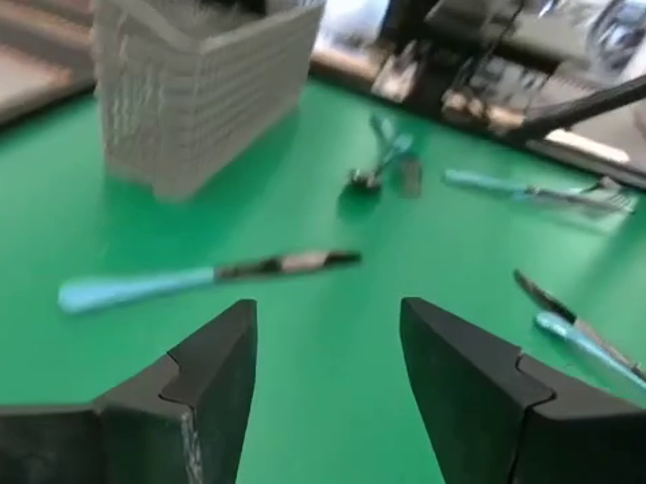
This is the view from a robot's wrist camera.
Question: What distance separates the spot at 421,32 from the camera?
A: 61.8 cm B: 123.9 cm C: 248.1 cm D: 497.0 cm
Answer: A

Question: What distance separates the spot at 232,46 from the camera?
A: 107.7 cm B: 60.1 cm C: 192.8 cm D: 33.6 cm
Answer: D

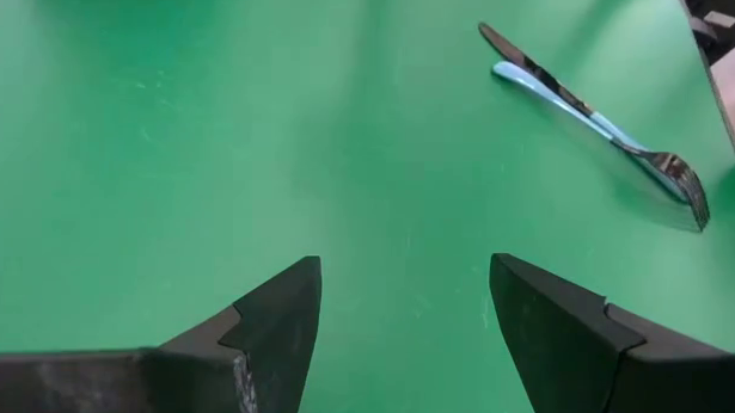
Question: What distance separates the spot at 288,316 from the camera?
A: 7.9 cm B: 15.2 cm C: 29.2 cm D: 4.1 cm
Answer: A

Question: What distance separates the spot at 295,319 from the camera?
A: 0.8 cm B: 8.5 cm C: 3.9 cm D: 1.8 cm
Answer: B

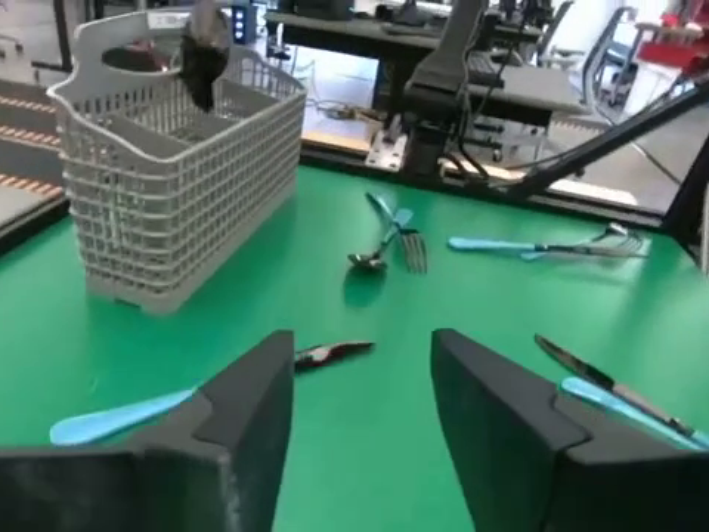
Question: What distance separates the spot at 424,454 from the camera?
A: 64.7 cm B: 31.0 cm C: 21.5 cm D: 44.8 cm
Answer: B

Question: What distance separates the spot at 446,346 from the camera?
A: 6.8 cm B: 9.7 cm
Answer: B

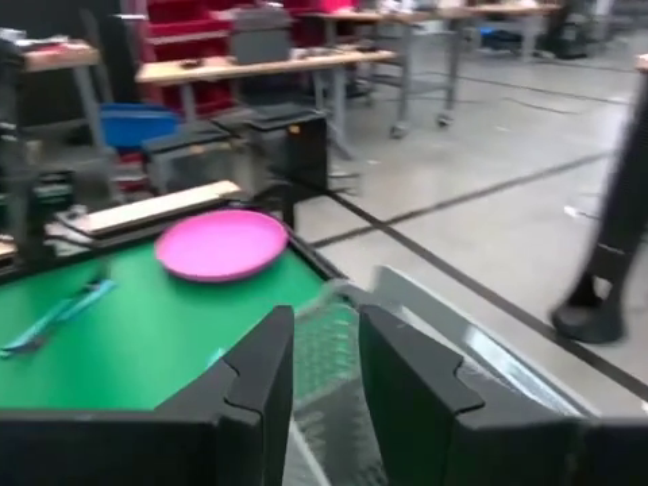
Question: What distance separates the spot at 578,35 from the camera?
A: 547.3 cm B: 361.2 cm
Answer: A

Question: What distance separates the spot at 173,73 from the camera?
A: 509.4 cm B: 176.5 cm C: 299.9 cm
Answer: C

